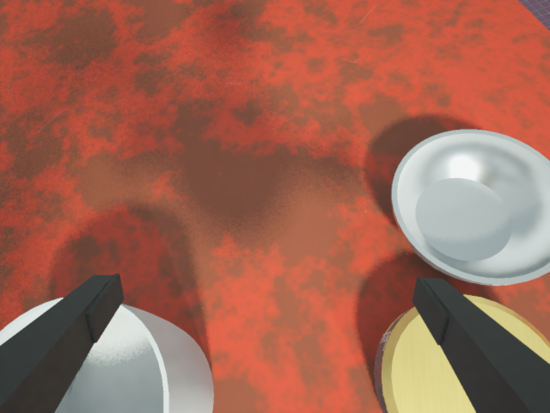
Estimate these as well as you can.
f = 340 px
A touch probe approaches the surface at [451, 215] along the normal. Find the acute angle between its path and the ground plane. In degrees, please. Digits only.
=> 90
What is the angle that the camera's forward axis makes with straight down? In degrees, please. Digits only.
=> 25
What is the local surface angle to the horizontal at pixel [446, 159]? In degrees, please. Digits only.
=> 51
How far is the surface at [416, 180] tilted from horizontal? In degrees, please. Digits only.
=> 47
